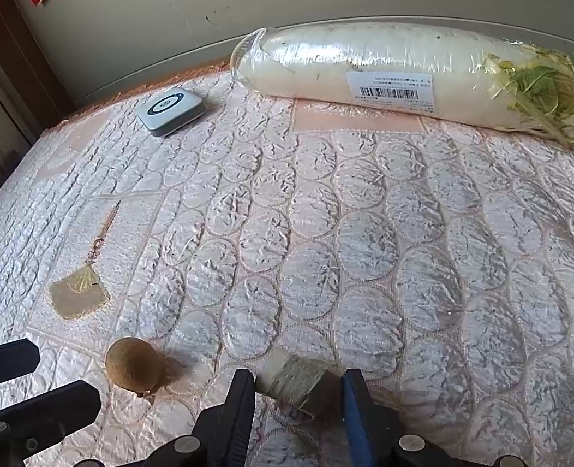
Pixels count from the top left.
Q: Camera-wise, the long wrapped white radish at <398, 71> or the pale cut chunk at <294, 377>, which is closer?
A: The pale cut chunk, I think.
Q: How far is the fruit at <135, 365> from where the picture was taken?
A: It's about 12.9 centimetres away.
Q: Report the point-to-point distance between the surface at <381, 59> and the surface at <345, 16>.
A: I get 39.9 centimetres.
